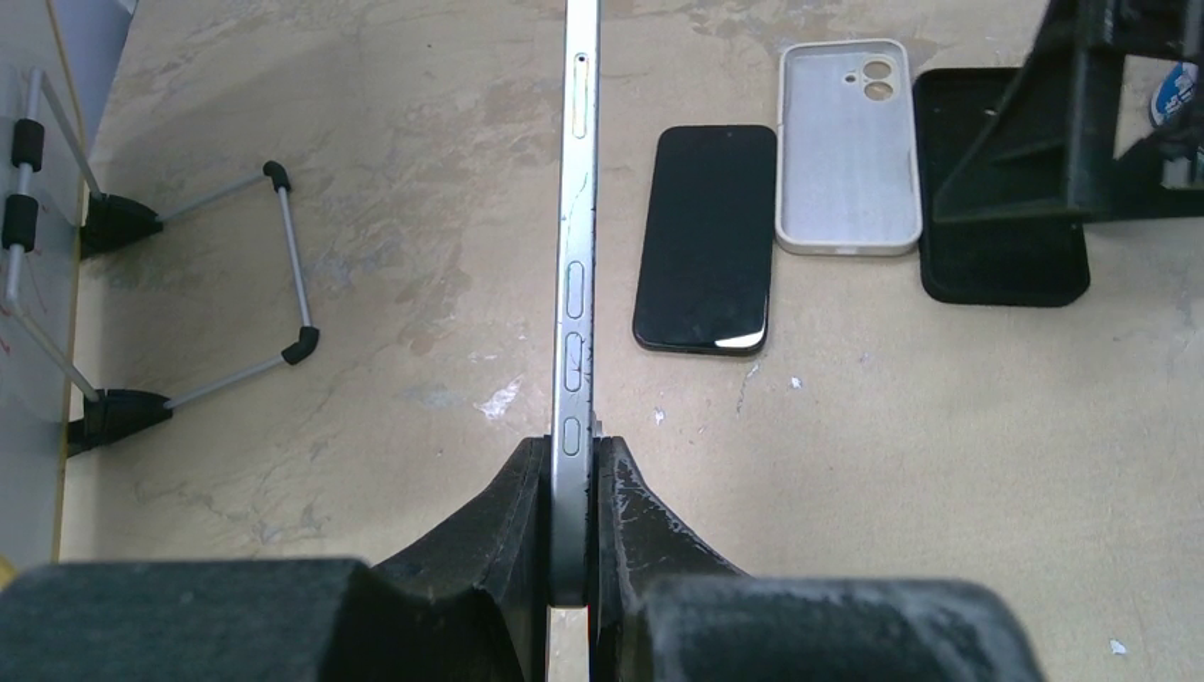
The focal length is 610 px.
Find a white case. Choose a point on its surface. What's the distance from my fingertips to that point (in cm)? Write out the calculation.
Where the fingertips would meet: pixel (579, 450), depth ≈ 14.8 cm
White case: pixel (846, 134), depth ≈ 35.8 cm
Forward = object depth − fingertip depth = 35.8 − 14.8 = 21.0 cm
Right of the fingertips ≈ 14.7 cm
Down from the fingertips ≈ -15.0 cm
Straight-line distance = √(forward² + right² + down²) = √(21.0² + 14.7² + (-15.0)²) = 29.7 cm
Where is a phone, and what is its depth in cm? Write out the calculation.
Pixel: (709, 233)
Edge pixels: (645, 233), (772, 242)
Size in the image = √((772 − 645)² + (242 − 233)²) = 127 px
True size ≈ 7.1 cm
Depth = focal length × true size ÷ size in the image = 610 × 7.1 ÷ 127 = 34.1 cm
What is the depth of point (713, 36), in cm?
41.2
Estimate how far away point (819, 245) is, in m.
0.332
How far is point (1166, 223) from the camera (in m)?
0.308
